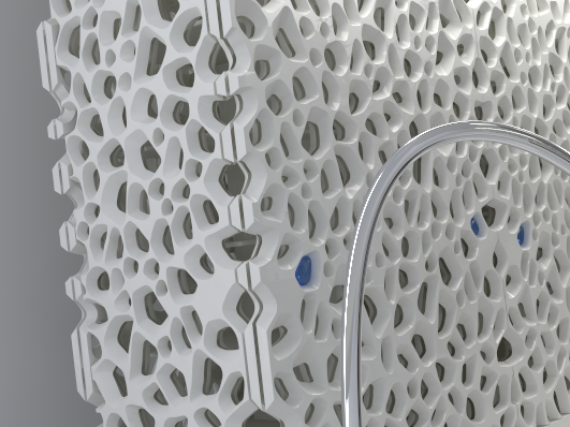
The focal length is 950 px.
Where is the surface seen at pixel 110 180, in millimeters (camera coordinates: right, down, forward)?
(-803, -151, 4330)

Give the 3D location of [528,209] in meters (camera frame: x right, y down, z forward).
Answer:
(1.43, -0.02, 5.72)

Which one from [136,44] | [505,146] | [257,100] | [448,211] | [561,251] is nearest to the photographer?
[257,100]

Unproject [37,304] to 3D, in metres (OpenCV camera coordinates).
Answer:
(-1.49, 0.55, 5.63)

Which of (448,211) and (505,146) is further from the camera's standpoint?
(505,146)

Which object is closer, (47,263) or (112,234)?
(112,234)

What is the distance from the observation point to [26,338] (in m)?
5.54

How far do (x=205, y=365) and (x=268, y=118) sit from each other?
1.12 m

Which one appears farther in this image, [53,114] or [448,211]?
[53,114]

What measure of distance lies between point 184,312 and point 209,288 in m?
0.22

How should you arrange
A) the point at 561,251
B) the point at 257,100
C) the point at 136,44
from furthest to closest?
the point at 561,251, the point at 136,44, the point at 257,100

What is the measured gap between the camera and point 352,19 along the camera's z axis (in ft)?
14.8

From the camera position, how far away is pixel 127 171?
4.24 meters

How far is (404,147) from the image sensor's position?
2.82 metres

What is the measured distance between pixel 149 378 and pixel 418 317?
52.4 inches

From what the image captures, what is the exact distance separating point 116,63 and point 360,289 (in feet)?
6.49

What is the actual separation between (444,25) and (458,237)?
1169 mm

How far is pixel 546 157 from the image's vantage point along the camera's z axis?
300cm

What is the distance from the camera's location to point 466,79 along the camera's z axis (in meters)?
5.29

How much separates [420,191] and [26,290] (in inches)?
95.3

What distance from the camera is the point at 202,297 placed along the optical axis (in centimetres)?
399

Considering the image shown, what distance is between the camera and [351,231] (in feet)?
14.1

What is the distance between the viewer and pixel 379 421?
431 centimetres
